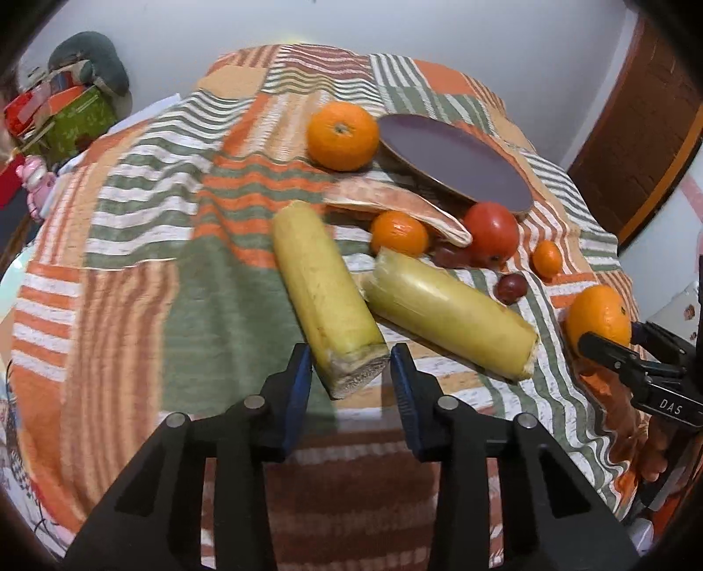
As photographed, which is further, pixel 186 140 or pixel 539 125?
pixel 539 125

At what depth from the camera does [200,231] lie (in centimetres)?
14.5

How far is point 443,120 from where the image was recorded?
0.353m

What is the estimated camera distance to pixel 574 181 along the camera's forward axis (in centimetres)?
147.1

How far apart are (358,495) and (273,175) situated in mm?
217

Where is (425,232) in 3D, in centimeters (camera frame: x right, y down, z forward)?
(4.7, -3.2, 16.7)

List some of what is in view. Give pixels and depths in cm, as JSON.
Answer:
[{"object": "yellow corn cob", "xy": [327, 299], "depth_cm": 11.5}]

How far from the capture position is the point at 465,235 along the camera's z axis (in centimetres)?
16.8

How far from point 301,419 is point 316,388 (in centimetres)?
3.3

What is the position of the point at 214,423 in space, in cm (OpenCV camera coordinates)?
(-4.2, 4.3, 6.7)

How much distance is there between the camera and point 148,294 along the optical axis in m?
0.135

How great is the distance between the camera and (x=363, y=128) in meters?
0.196

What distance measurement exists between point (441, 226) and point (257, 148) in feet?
0.563

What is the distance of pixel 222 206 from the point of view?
0.175 meters

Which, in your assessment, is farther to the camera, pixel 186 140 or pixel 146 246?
pixel 186 140

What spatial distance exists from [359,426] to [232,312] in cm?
7.7

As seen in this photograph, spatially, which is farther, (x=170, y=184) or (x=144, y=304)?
(x=170, y=184)

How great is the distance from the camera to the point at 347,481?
84 millimetres
